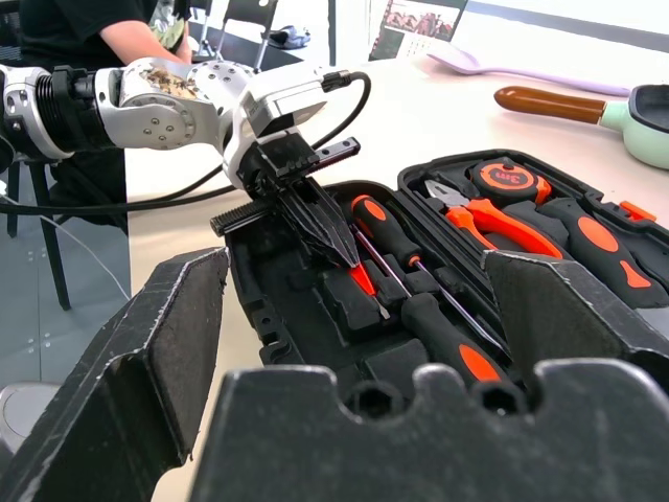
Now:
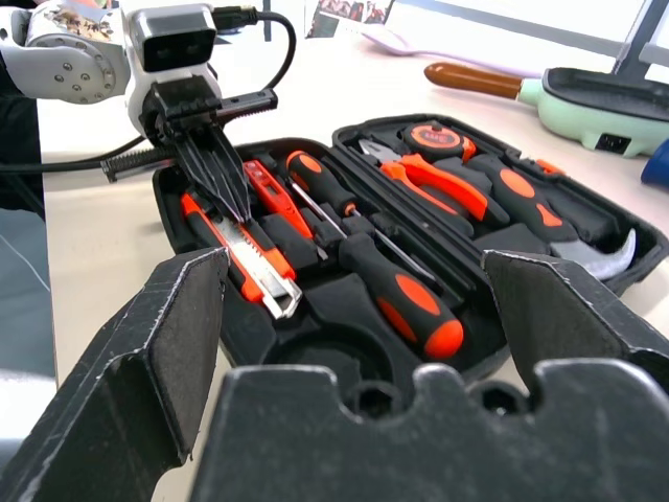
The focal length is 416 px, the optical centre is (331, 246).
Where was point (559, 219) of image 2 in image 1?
[647, 279]
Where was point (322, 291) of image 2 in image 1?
[384, 357]
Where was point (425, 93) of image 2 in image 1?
[496, 118]
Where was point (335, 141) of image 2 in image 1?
[400, 184]
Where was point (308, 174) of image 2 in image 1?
[373, 221]
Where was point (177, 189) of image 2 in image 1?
[246, 239]
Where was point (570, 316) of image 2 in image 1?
on the gripper
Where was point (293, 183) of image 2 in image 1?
[357, 231]
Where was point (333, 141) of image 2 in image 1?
[399, 184]
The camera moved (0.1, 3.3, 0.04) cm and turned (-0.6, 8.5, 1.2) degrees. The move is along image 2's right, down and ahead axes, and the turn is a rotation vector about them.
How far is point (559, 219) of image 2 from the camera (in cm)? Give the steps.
Same point in image 1: (647, 279)
Lens distortion: small
Corrected for the turn = (647, 279) rotated by (0.6, -8.5, -1.2) degrees = (559, 266)
Parallax in y = 266 − 219 = 47 px
Pixels from centre = 266 − 246 = 20 px
Depth = (focal length × move down − pixels from centre × move ahead) / parallax = (416 × 3.3 − 20 × 0.04) / 47 = (1372.8 − 0.8) / 47 = 1372 / 47 = 29.2 cm
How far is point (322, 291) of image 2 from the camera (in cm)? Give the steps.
Same point in image 1: (384, 357)
Lens distortion: small
Corrected for the turn = (384, 357) rotated by (0.6, -8.5, -1.2) degrees = (324, 351)
Parallax in y = 351 − 291 = 60 px
Pixels from centre = 351 − 246 = 105 px
Depth = (focal length × move down − pixels from centre × move ahead) / parallax = (416 × 3.3 − 105 × 0.04) / 60 = (1372.8 − 4.2) / 60 = 1368.6 / 60 = 22.8 cm
